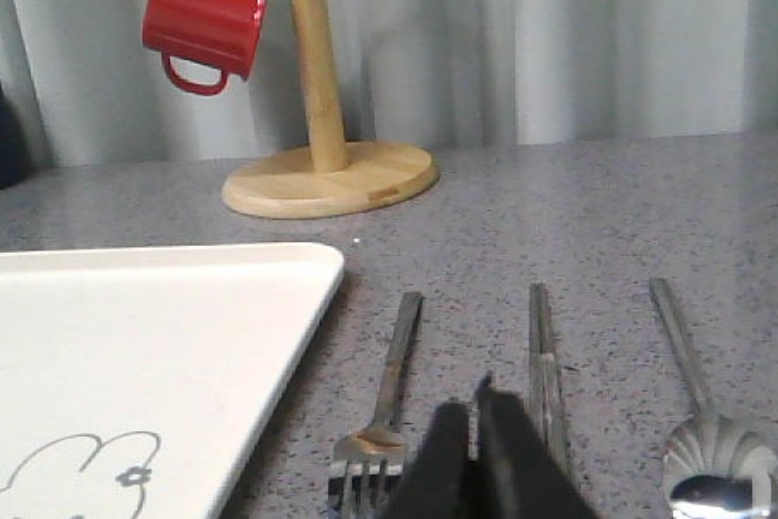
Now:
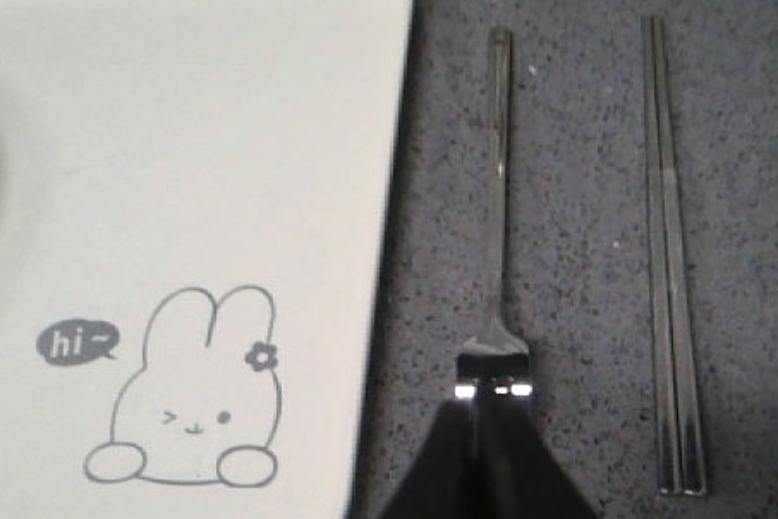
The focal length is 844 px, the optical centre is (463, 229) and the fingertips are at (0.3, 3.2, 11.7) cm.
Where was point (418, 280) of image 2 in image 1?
[309, 429]
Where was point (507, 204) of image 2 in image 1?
[403, 380]
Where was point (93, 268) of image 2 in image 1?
out of view
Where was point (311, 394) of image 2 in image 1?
[175, 500]
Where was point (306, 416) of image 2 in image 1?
[164, 516]
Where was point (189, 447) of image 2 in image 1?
out of view
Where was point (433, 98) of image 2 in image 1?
[349, 328]
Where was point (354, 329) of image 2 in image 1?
[232, 453]
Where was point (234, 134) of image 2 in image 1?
[162, 345]
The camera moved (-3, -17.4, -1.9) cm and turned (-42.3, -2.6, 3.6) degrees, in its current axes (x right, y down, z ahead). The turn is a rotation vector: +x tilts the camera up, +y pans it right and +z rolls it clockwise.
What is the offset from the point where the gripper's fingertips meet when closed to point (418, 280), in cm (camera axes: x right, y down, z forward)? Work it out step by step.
Match in image 1: (309, 429)
Lens distortion: small
Without the rotation = (309, 429) rotated by (42.3, 2.6, -3.6) degrees = (328, -227)
Disparity in y = -227 - 280 = -507 px
Pixels from centre = -227 - 229 = -456 px
Depth = (focal length * move down - pixels from centre * move ahead) / disparity = (844 * (-17.4) - (-456) * (-1.9)) / (-507) = (-14685.6 - 866.4) / (-507) = -15552 / (-507) = 30.7 cm
Right of the camera = (x - centre x) * depth / focal length = (418 - 463) * 30.7 / 844 = -1.6 cm
Down from the camera = (y - centre y) * depth / focal length = (280 - 229) * 30.7 / 844 = 1.9 cm
From the fingertips = (right, down, depth) - fingertips = (-1.6, 1.9, 30.7) - (0.3, 3.2, 11.7) = (-1.9, -1.3, 19.0) cm
If I closed now, would that point be between the fingertips? no
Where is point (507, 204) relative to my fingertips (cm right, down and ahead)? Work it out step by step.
Match in image 1: (403, 380)
Lens distortion: small
Without the rotation = (403, 380) rotated by (42.3, 2.6, -3.6) degrees = (425, -298)
Disparity in y = -298 - 204 = -502 px
Pixels from centre = -298 - 229 = -527 px
Depth = (focal length * move down - pixels from centre * move ahead) / disparity = (844 * (-17.4) - (-527) * (-1.9)) / (-502) = (-14685.6 - 1001.3) / (-502) = -15686.9 / (-502) = 31.2 cm
Right of the camera = (x - centre x) * depth / focal length = (507 - 463) * 31.2 / 844 = 1.6 cm
Down from the camera = (y - centre y) * depth / focal length = (204 - 229) * 31.2 / 844 = -0.9 cm
From the fingertips = (right, down, depth) - fingertips = (1.6, -0.9, 31.2) - (0.3, 3.2, 11.7) = (1.3, -4.1, 19.5) cm
If I closed now, would that point be between the fingertips? no
